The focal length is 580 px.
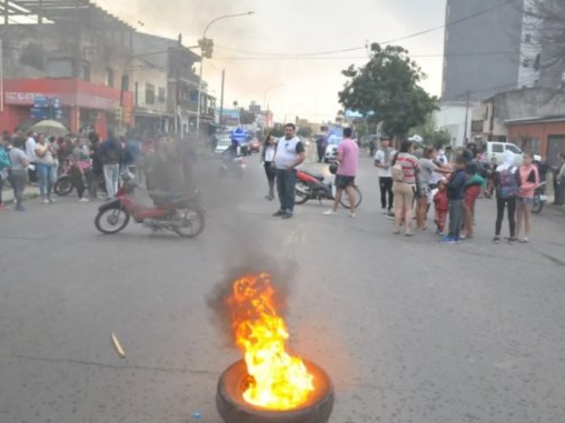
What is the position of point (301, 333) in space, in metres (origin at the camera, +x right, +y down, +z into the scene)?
(0.17, 1.05, 4.95)

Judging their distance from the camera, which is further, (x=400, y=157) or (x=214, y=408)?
(x=400, y=157)

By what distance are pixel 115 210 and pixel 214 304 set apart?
6.04 meters

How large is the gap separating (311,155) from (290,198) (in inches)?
1325

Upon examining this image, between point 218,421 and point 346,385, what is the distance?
97 centimetres

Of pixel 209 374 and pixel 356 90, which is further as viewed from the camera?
pixel 356 90

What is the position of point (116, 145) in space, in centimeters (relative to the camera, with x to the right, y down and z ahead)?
(-393, -155, 1359)

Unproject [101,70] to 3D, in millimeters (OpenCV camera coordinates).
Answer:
(-2934, -2293, 9321)

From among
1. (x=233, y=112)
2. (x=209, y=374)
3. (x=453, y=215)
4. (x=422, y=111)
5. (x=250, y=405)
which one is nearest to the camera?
(x=250, y=405)

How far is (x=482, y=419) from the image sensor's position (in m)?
3.54

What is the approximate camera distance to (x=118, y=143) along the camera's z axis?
13697mm

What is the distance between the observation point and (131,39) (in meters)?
7.10

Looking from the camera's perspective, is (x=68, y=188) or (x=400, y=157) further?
(x=68, y=188)

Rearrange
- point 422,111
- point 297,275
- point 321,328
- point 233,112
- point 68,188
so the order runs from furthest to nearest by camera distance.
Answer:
1. point 233,112
2. point 422,111
3. point 68,188
4. point 297,275
5. point 321,328

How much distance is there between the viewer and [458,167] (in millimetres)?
9820

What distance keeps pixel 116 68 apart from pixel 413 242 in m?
5.68

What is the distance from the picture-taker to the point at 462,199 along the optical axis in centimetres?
984

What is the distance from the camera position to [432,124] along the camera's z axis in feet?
184

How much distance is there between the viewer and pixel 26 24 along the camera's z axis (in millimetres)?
7631

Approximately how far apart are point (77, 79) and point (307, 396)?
8960 mm

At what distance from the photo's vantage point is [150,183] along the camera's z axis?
989 centimetres

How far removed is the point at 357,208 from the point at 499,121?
34.3 m

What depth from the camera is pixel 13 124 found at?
105ft
